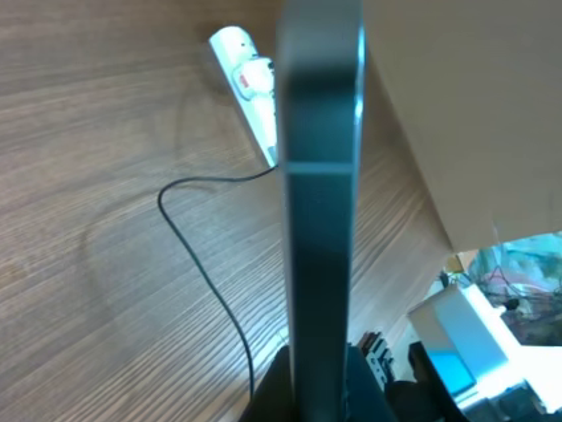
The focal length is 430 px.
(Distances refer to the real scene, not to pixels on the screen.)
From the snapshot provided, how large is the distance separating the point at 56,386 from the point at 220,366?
17.2cm

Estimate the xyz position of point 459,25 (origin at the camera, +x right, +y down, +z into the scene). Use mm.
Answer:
(333, -346, 775)

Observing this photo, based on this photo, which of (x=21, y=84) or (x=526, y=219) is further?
(x=526, y=219)

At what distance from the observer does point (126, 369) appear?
44.0cm

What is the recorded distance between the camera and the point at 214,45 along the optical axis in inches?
24.05

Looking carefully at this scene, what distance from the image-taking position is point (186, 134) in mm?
551

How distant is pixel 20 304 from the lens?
0.394m

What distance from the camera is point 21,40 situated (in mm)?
449

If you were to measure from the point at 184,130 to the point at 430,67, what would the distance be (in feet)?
1.780

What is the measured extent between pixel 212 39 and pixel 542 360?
582mm

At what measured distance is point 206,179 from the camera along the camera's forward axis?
55.5 cm

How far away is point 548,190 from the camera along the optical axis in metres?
0.796

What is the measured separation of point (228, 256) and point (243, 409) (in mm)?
184

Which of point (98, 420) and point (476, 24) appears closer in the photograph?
point (98, 420)

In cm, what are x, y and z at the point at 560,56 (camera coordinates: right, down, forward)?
(48.1, -26.7, 69.6)

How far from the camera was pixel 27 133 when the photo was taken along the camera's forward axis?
0.432 meters

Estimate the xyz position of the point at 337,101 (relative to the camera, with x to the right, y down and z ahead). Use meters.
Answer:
(0.006, -0.011, 0.045)

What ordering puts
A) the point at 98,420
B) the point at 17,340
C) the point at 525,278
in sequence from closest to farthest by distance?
the point at 17,340
the point at 98,420
the point at 525,278

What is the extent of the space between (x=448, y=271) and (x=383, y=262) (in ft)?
0.824

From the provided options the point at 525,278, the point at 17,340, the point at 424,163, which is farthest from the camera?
the point at 525,278

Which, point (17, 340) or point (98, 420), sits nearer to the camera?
point (17, 340)

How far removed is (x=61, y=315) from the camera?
0.414m

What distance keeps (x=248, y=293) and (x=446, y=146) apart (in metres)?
0.568
